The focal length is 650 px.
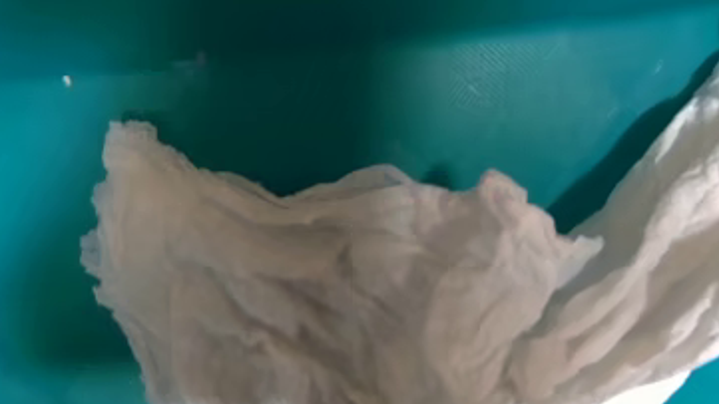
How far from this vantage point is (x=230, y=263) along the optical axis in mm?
90

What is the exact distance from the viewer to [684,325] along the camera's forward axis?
8.5cm

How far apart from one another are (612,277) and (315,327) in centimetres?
4.2

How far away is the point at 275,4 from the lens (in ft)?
0.264

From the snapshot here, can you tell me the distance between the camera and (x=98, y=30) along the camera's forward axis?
0.267 feet

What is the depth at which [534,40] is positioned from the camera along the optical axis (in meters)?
0.088

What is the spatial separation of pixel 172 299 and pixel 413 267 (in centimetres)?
3.4

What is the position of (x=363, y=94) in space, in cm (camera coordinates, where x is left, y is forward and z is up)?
(-0.1, 9.1, 1.5)

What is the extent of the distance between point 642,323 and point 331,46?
5.7cm

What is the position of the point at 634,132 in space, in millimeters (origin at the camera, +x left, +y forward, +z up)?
(-39, 92, 10)

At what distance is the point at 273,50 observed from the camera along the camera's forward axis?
3.47 inches

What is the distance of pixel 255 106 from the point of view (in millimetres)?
91

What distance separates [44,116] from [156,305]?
0.030m

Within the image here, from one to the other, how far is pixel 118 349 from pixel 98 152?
3.0cm

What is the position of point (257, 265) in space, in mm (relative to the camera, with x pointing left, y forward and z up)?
(14, 90, -9)

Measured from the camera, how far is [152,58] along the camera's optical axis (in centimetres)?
8.7

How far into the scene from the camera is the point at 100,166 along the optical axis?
0.303 ft
